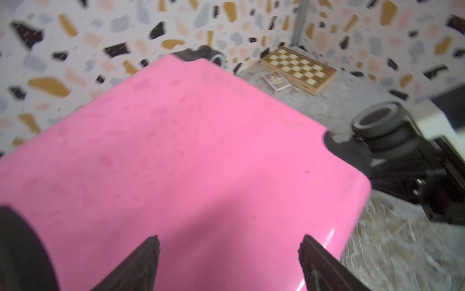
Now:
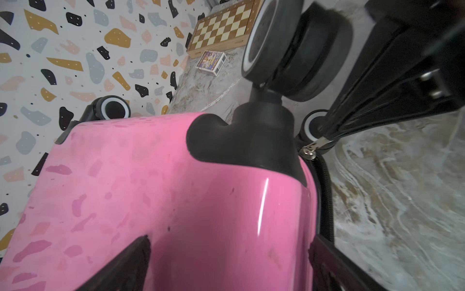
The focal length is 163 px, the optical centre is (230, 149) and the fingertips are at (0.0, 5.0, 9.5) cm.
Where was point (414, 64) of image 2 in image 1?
[418, 174]
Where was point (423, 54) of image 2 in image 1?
[425, 172]
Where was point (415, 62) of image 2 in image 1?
[419, 174]
